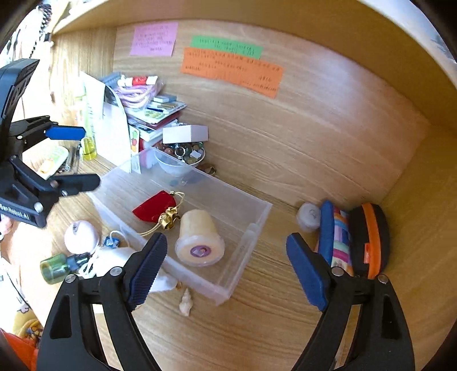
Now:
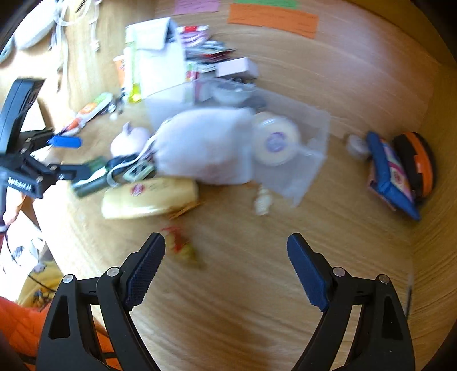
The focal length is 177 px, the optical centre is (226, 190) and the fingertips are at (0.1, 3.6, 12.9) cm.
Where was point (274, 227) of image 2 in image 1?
[195, 324]
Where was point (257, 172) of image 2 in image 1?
[185, 274]
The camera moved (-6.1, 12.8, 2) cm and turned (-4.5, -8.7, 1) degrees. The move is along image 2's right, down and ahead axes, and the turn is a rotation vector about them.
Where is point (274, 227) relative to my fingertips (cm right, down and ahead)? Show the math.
Same point in image 1: (195, 324)
Lens distortion: too large to triangulate
Estimated depth ≈ 18.3 cm
Right of the camera ≈ 5.2 cm
Down from the camera ≈ 4.0 cm
Offset = (right, down, depth) - fingertips = (5.2, 4.0, 18.3) - (0.1, 3.6, 12.9) = (5.1, 0.4, 5.4) cm
Is that point where the fingertips would close? no
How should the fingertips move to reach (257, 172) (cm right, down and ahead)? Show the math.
Same point in image 1: (185, 274)
Lens distortion: too large to triangulate
Estimated depth ≈ 21.6 cm
Right of the camera = (x - centre x) * depth / focal length = (257 - 226) * 21.6 / 177 = 3.8 cm
Down from the camera = (y - centre y) * depth / focal length = (172 - 190) * 21.6 / 177 = -2.2 cm
Offset = (right, down, depth) - fingertips = (3.8, -2.2, 21.6) - (0.1, 3.6, 12.9) = (3.7, -5.8, 8.7) cm
Is that point where the fingertips would close? no
